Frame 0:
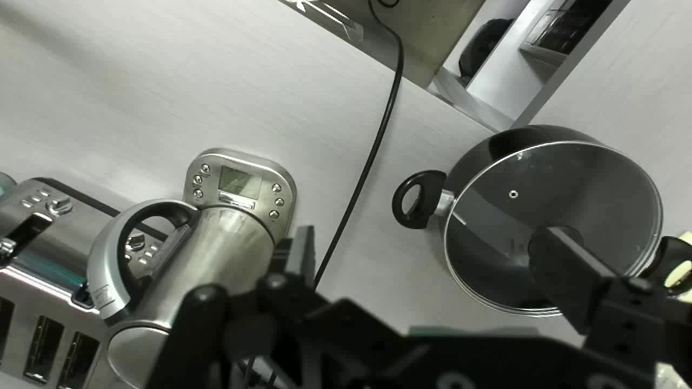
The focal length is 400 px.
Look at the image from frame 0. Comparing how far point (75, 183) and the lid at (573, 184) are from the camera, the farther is point (75, 183).
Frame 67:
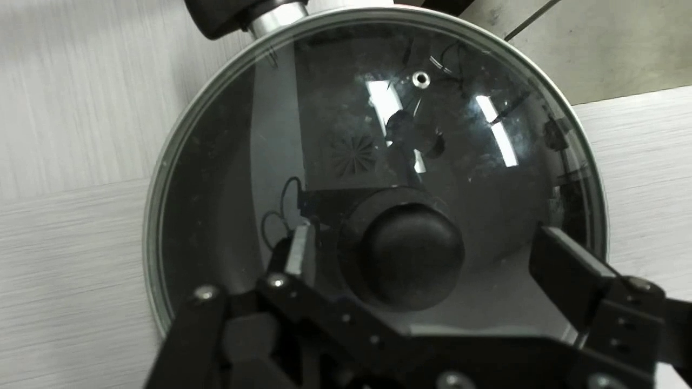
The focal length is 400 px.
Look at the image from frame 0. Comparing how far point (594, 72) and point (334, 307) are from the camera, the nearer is point (334, 307).
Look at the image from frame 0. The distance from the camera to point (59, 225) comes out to 0.59 meters.
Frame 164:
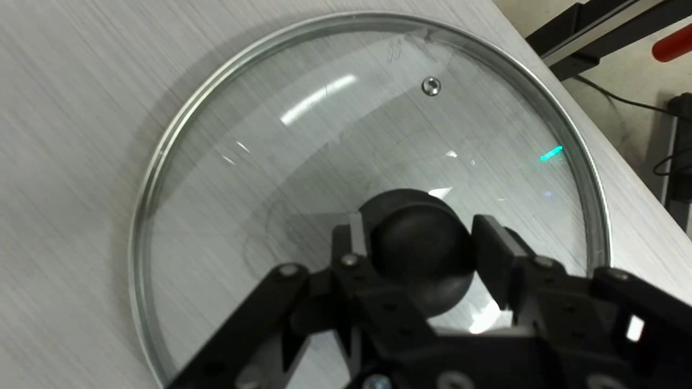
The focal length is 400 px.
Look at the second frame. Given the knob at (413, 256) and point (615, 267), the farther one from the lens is point (615, 267).
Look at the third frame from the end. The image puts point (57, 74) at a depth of 0.57 meters.
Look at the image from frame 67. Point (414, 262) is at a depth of 0.17 meters.
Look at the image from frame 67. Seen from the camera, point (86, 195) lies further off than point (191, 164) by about 0.10 meters.
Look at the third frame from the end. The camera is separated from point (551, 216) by 0.58 meters.
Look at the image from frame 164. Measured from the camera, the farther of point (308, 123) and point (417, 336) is point (308, 123).
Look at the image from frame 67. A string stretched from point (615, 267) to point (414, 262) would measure 0.28 meters.
